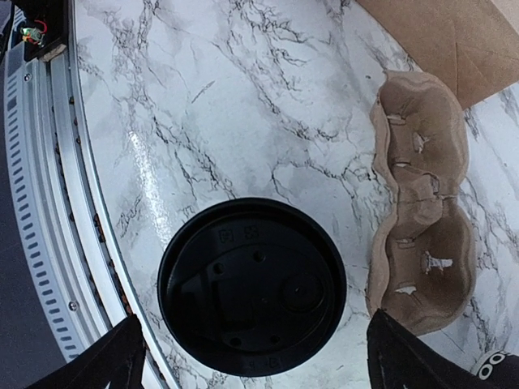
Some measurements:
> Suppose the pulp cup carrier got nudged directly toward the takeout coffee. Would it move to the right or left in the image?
left
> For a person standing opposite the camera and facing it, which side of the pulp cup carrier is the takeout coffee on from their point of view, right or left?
right
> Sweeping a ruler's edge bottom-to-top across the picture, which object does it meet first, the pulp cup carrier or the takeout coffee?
the takeout coffee
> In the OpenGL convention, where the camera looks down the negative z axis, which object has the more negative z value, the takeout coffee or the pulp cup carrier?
the pulp cup carrier
